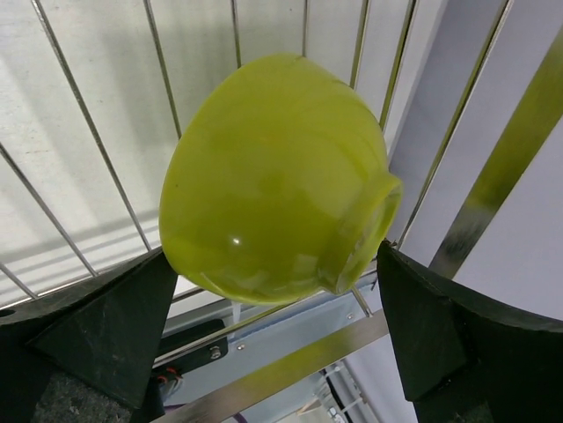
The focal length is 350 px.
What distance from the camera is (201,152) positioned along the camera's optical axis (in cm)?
10.0

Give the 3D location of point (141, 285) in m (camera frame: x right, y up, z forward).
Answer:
(-0.049, -0.025, 0.114)

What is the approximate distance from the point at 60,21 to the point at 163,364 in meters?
0.293

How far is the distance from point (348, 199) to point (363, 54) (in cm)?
11.1

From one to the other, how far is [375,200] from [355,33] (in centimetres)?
10.6

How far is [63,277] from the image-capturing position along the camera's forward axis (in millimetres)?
198

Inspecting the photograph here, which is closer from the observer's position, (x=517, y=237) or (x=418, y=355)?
(x=418, y=355)

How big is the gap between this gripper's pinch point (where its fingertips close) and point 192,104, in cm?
8.0

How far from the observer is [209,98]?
0.103 metres

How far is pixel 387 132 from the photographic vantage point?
0.239 meters

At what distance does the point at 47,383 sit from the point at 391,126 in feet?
0.737

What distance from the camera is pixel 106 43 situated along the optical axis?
12.9 cm

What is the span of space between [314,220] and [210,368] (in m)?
0.337

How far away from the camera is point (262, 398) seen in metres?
0.159

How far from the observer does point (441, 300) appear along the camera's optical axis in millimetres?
87

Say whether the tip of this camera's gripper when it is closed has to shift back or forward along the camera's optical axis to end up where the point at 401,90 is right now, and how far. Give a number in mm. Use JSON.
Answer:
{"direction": "forward", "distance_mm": 68}

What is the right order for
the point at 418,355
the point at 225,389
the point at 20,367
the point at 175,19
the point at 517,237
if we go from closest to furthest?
1. the point at 20,367
2. the point at 418,355
3. the point at 175,19
4. the point at 225,389
5. the point at 517,237

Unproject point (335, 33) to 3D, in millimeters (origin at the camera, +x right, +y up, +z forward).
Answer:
(23, 87, 170)

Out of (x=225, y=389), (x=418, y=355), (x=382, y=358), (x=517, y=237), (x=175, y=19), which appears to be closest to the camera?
(x=418, y=355)

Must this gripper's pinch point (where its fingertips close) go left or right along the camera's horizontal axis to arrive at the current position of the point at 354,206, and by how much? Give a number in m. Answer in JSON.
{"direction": "right", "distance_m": 0.027}

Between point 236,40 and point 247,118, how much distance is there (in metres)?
0.067

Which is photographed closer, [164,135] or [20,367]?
[20,367]

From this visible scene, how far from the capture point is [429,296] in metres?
0.092

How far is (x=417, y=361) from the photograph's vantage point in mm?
102

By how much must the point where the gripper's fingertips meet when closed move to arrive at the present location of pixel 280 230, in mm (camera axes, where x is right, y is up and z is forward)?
(3, 12, -42)

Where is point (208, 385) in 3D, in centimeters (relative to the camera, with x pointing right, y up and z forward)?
(-9.6, -21.2, 41.6)
